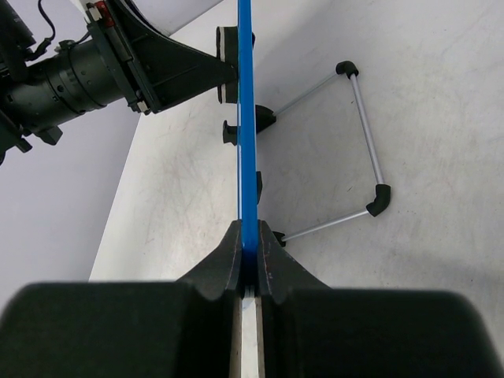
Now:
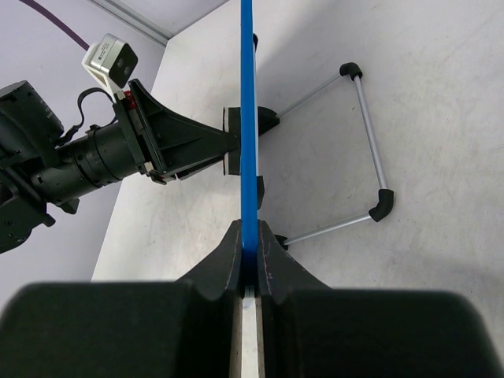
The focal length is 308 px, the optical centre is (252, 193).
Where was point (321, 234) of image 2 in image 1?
[321, 227]
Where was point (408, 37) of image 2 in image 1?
[406, 31]
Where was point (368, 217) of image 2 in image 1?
[366, 212]
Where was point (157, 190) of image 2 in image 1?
[155, 188]
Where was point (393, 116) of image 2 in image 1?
[392, 109]
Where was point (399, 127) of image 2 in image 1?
[398, 120]
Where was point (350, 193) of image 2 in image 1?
[349, 186]
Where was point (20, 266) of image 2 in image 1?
[17, 266]
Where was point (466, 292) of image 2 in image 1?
[466, 281]
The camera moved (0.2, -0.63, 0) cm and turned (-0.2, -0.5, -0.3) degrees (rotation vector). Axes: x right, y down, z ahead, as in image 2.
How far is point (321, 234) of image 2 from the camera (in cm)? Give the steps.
Match in image 1: (321, 227)
Lens distortion: small
With the camera's turn undone = (321, 227) rotated by (0.2, 0.5, 0.3) degrees = (324, 226)
Shift in y = 226 - 234 = -8 px, too small to triangulate
Depth: about 27.1 cm
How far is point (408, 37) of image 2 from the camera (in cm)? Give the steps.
Match in image 1: (406, 31)
Lens distortion: small
With the camera's turn undone = (406, 31) rotated by (0.2, 0.5, 0.3) degrees = (411, 30)
Shift in y = 30 - 37 = -7 px, too small to triangulate
Depth: about 26.0 cm
